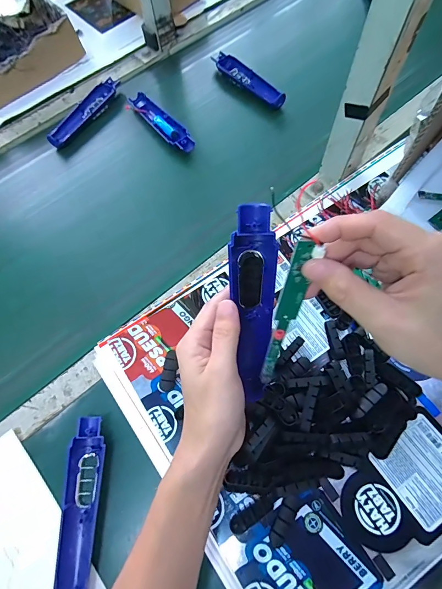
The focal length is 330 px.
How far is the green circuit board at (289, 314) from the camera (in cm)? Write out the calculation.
Endpoints: (317, 243), (260, 379)
Real size ≈ 11.2 cm
Apparent size = √((317 - 260)² + (379 - 243)²) = 147 px
Distance from the camera = focal length × real size / apparent size = 330 × 11.2 / 147 = 25.1 cm
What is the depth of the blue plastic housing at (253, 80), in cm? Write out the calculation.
Endpoints: (211, 57), (280, 108)
Real size ≈ 15.8 cm
Apparent size = √((280 - 211)² + (108 - 57)²) = 86 px
Distance from the camera = focal length × real size / apparent size = 330 × 15.8 / 86 = 60.6 cm
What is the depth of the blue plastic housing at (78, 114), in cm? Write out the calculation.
Endpoints: (52, 145), (117, 81)
Real size ≈ 16.4 cm
Apparent size = √((117 - 52)² + (145 - 81)²) = 91 px
Distance from the camera = focal length × real size / apparent size = 330 × 16.4 / 91 = 59.5 cm
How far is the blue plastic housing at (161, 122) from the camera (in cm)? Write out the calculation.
Endpoints: (135, 97), (192, 150)
Real size ≈ 13.5 cm
Apparent size = √((192 - 135)² + (150 - 97)²) = 78 px
Distance from the camera = focal length × real size / apparent size = 330 × 13.5 / 78 = 57.1 cm
